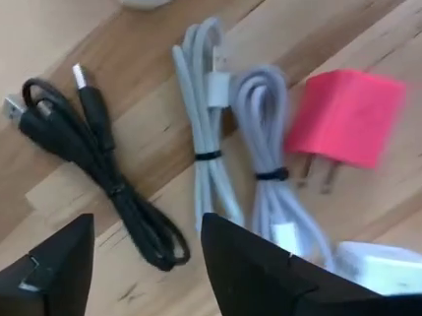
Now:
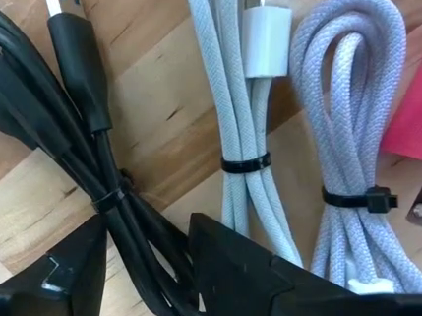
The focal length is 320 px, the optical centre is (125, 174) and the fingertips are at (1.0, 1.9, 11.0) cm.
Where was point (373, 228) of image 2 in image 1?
[280, 191]
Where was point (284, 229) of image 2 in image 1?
[232, 197]
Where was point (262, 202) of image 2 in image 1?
[218, 179]
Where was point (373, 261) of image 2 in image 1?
[283, 212]
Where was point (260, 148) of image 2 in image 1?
[215, 146]
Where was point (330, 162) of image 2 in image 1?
[256, 155]
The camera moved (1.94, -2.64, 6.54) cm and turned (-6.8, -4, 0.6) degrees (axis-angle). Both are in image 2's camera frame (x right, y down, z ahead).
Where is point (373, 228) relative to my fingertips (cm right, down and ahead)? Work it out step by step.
Same point in image 1: (280, 191)
Lens distortion: small
With the camera's turn undone = (280, 191) rotated by (6.8, 4, -0.6) degrees = (309, 151)
Disparity in y = 151 - 228 = -77 px
Pixels from centre = 151 - 174 = -23 px
Depth = (focal length · move down - pixels from centre · move ahead) / disparity = (320 · (-2.64) - (-23) · 6.54) / (-77) = (-844.8 - (-150.42)) / (-77) = -694.38 / (-77) = 9.0 cm
Right of the camera = (x - centre x) · depth / focal length = (373 - 125) · 9.0 / 320 = 7.0 cm
Down from the camera = (y - centre y) · depth / focal length = (228 - 174) · 9.0 / 320 = 1.5 cm
From the fingertips = (right, down, depth) - fingertips = (7.0, 1.5, 9.0) - (1.0, 1.9, 11.0) = (6.0, -0.4, -2.0) cm
Between the fingers? no
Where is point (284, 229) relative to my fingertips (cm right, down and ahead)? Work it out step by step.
Same point in image 1: (232, 197)
Lens distortion: small
With the camera's turn undone = (232, 197) rotated by (6.8, 4, -0.6) degrees = (257, 158)
Disparity in y = 158 - 229 = -71 px
Pixels from centre = 158 - 174 = -16 px
Depth = (focal length · move down - pixels from centre · move ahead) / disparity = (320 · (-2.64) - (-16) · 6.54) / (-71) = (-844.8 - (-104.64)) / (-71) = -740.16 / (-71) = 10.4 cm
Right of the camera = (x - centre x) · depth / focal length = (284 - 125) · 10.4 / 320 = 5.2 cm
Down from the camera = (y - centre y) · depth / focal length = (229 - 174) · 10.4 / 320 = 1.8 cm
From the fingertips = (right, down, depth) - fingertips = (5.2, 1.8, 10.4) - (1.0, 1.9, 11.0) = (4.2, -0.1, -0.6) cm
Between the fingers? maybe
